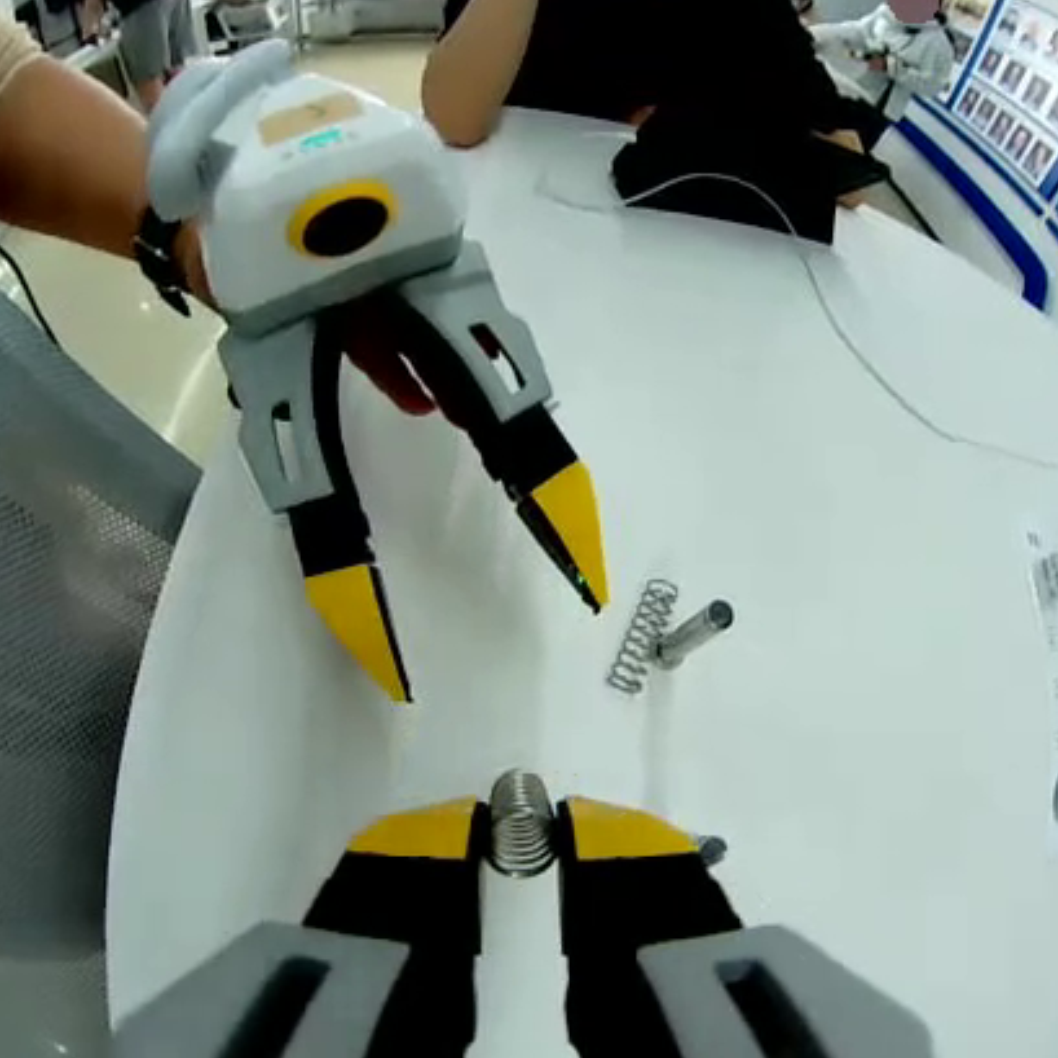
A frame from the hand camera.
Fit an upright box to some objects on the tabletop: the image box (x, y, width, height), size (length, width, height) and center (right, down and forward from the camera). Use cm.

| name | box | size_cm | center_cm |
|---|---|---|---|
| metal cylinder | [654, 600, 81, 70] | [1.2, 1.1, 5.8] | [6.4, 4.5, 21.3] |

